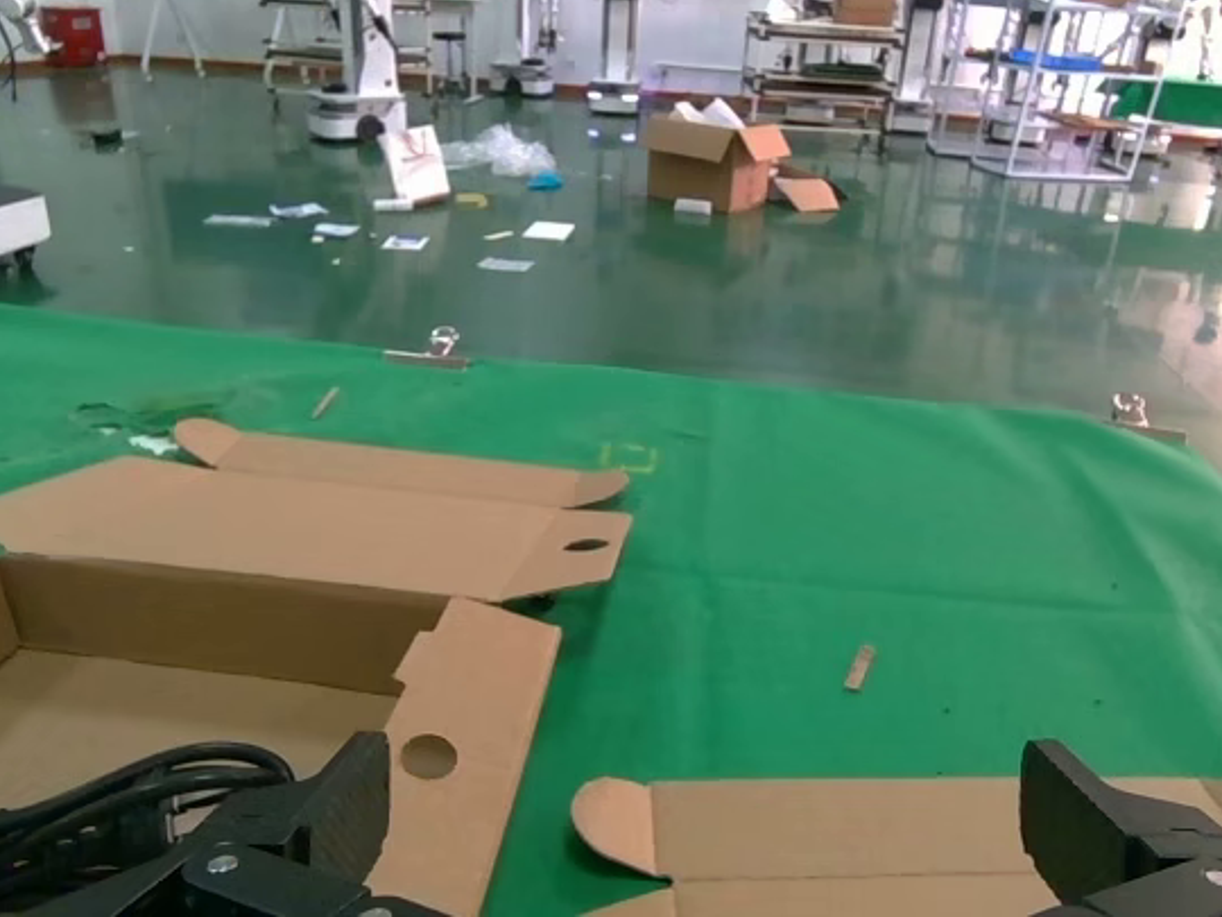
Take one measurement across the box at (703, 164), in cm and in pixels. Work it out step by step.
Physical span ≈ 55.8 cm
Endpoints: (651, 160), (770, 170)
Apparent span = √((770 - 651)² + (170 - 160)²) = 119 px
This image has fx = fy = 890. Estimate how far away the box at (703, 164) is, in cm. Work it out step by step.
Depth = focal length × physical span / apparent span = 890 × 55.8 / 119 = 417.3 cm
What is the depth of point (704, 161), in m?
4.010
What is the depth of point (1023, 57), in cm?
488.9
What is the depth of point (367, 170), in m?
4.280
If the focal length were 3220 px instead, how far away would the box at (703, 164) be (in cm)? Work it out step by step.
Depth = focal length × physical span / apparent span = 3220 × 55.8 / 119 = 1509.9 cm
